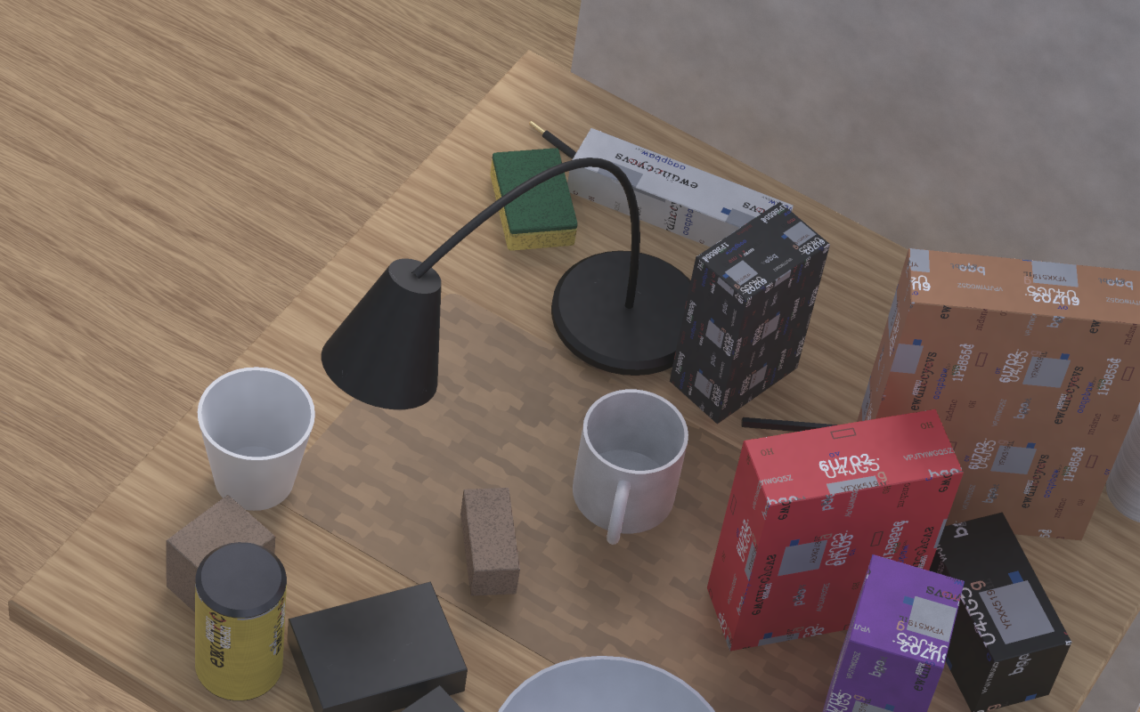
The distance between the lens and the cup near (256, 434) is two hundred thirty-two centimetres.
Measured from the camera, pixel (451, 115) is three hundred eighty-seven centimetres away.
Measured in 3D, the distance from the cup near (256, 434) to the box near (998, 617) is sixty centimetres.
